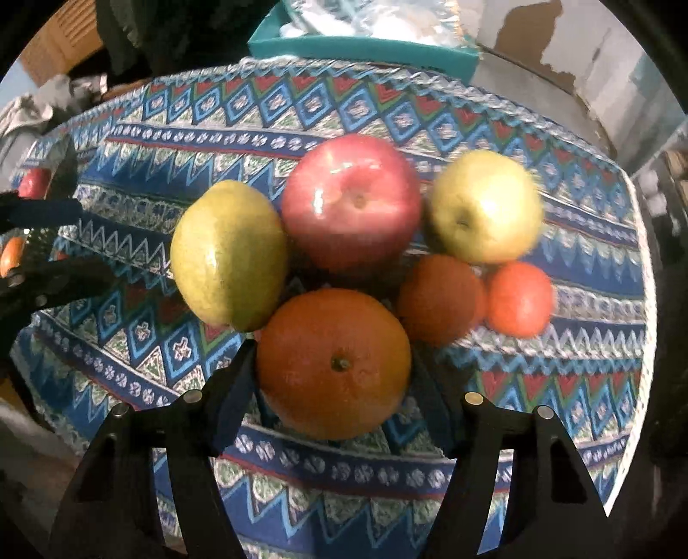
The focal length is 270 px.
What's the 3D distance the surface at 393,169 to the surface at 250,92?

171 millimeters

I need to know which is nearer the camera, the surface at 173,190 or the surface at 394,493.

the surface at 394,493

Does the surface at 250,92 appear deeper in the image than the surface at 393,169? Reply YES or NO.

YES

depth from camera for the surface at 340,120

180 millimeters

